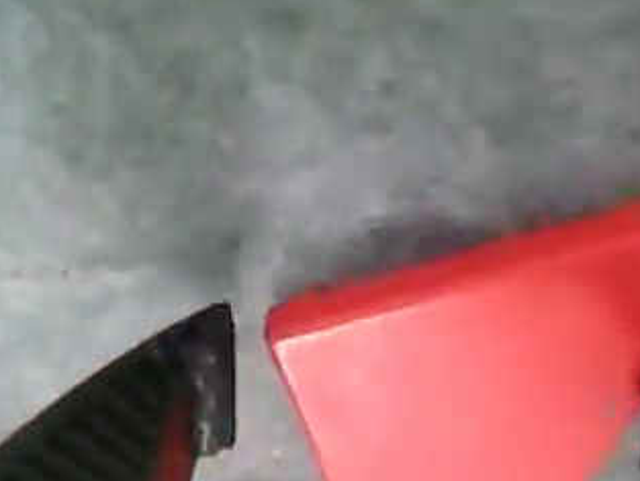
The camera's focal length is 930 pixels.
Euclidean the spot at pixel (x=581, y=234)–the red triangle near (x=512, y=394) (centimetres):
2.3
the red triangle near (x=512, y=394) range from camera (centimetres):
12.7
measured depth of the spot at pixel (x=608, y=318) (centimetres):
12.1
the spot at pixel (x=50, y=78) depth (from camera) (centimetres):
12.1
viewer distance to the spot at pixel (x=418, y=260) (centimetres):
12.8
